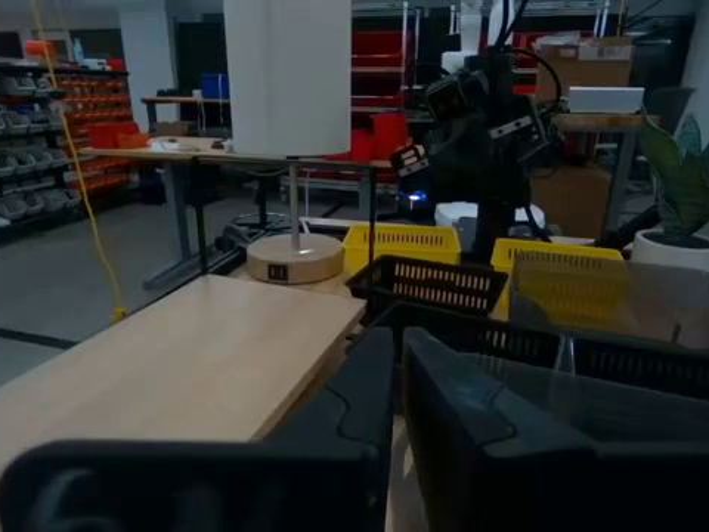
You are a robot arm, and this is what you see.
camera to the spot at pixel 203,334 distance pls -> 43 cm
How far off is the spot at pixel 14,325 from whoever took this picture? -> 212 cm
Measure how much further back the spot at pixel 25,34 is relative to the spot at pixel 616,116. -> 179 cm
